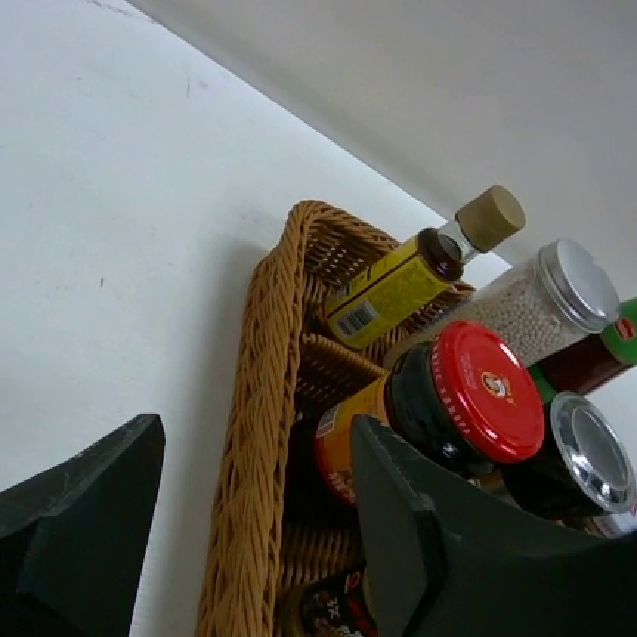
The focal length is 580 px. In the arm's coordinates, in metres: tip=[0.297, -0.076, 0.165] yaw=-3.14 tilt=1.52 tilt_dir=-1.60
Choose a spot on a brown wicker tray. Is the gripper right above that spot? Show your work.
Brown wicker tray: at (249, 525)
Going straight down, the gripper lands at: (66, 571)
Gap right in the image ≈ 0.058 m
Gap up in the image ≈ 0.016 m
Image right, in the arm's axes = (cos(yaw), sin(yaw)) = (cos(-3.14), sin(-3.14)) = (-1.000, -0.002)
Image up, in the arm's axes = (-sin(yaw), cos(yaw)) = (0.002, -1.000)
Move = gap right × image right + gap up × image up = 0.058 × (-1.000, -0.002) + 0.016 × (0.002, -1.000) = (-0.058, -0.016) m
Target = tip + move = (0.297, -0.076) + (-0.058, -0.016) = (0.239, -0.092) m
Length of the move = √((-0.058)² + (-0.016)²) = 0.060 m
Lined up (within 0.02 m)? 0.060 ≥ 0.02, so no
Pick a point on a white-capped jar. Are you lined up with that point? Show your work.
White-capped jar: at (557, 296)
Going straight down, the gripper lands at: (66, 571)
Gap right in the image ≈ 0.196 m
Gap up in the image ≈ 0.145 m
Image right, in the arm's axes = (cos(yaw), sin(yaw)) = (cos(-3.14), sin(-3.14)) = (-1.000, -0.002)
Image up, in the arm's axes = (-sin(yaw), cos(yaw)) = (0.002, -1.000)
Move = gap right × image right + gap up × image up = 0.196 × (-1.000, -0.002) + 0.145 × (0.002, -1.000) = (-0.196, -0.145) m
Target = tip + move = (0.297, -0.076) + (-0.196, -0.145) = (0.101, -0.221) m
Length of the move = √((-0.196)² + (-0.145)²) = 0.244 m
Lined up (within 0.02 m)? 0.244 ≥ 0.02, so no
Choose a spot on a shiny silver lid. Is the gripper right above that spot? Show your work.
Shiny silver lid: at (587, 442)
Going straight down, the gripper lands at: (66, 571)
Gap right in the image ≈ 0.195 m
Gap up in the image ≈ 0.058 m
Image right, in the arm's axes = (cos(yaw), sin(yaw)) = (cos(-3.14), sin(-3.14)) = (-1.000, -0.002)
Image up, in the arm's axes = (-sin(yaw), cos(yaw)) = (0.002, -1.000)
Move = gap right × image right + gap up × image up = 0.195 × (-1.000, -0.002) + 0.058 × (0.002, -1.000) = (-0.195, -0.058) m
Target = tip + move = (0.297, -0.076) + (-0.195, -0.058) = (0.102, -0.134) m
Length of the move = √((-0.195)² + (-0.058)²) = 0.203 m
Lined up (within 0.02 m)? 0.203 ≥ 0.02, so no
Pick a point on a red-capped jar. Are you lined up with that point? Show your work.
Red-capped jar: at (458, 395)
Going straight down, the gripper lands at: (66, 571)
Gap right in the image ≈ 0.101 m
Gap up in the image ≈ 0.051 m
Image right, in the arm's axes = (cos(yaw), sin(yaw)) = (cos(-3.14), sin(-3.14)) = (-1.000, -0.002)
Image up, in the arm's axes = (-sin(yaw), cos(yaw)) = (0.002, -1.000)
Move = gap right × image right + gap up × image up = 0.101 × (-1.000, -0.002) + 0.051 × (0.002, -1.000) = (-0.101, -0.051) m
Target = tip + move = (0.297, -0.076) + (-0.101, -0.051) = (0.196, -0.127) m
Length of the move = √((-0.101)² + (-0.051)²) = 0.113 m
Lined up (within 0.02 m)? 0.113 ≥ 0.02, so no
